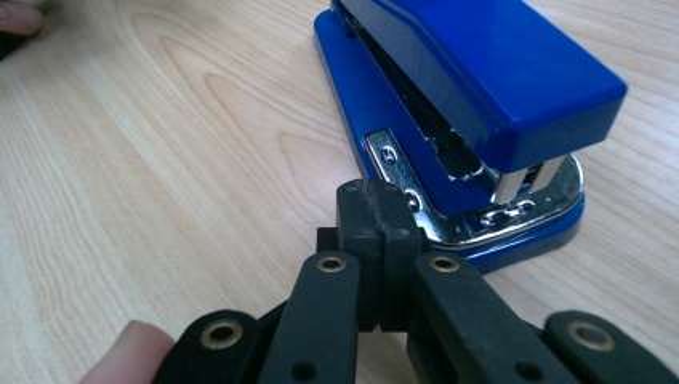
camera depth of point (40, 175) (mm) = 151
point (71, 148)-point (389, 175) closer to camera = point (389, 175)
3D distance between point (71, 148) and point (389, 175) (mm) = 150
